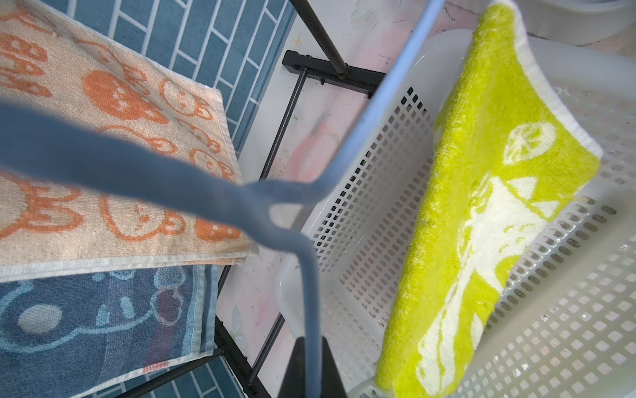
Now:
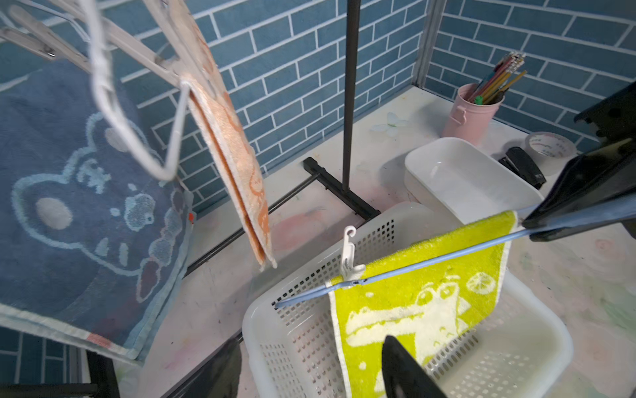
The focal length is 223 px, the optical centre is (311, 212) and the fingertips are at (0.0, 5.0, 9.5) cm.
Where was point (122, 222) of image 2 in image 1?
[112, 279]
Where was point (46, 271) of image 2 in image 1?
[56, 374]
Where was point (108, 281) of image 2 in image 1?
[122, 340]
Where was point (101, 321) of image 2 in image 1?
[146, 356]
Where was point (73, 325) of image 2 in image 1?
[121, 374]
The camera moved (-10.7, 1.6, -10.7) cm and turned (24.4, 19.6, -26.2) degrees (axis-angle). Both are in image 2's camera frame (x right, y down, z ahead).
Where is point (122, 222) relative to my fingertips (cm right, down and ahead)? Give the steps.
Match in image 1: (112, 279)
Lens distortion: small
Corrected for the turn = (112, 279) rotated by (-24.4, -19.6, 26.2) degrees = (-231, 265)
Parallax in x = -231 - 122 = -353 px
Pixels from centre = -231 - 311 = -542 px
Depth = (focal length * move right - pixels from centre * move ahead) / parallax = (223 * (-10.7) - (-542) * (-10.7)) / (-353) = (-2386.1 - 5799.4) / (-353) = -8185.5 / (-353) = 23.2 cm
Right of the camera: about -19.6 cm
Down from the camera: about 0.9 cm
Offset = (right, down, depth) - fingertips = (-19.6, 0.9, 23.2) - (0.0, 5.0, 9.5) = (-19.6, -4.1, 13.7) cm
Would closing now pinch that exact spot? no
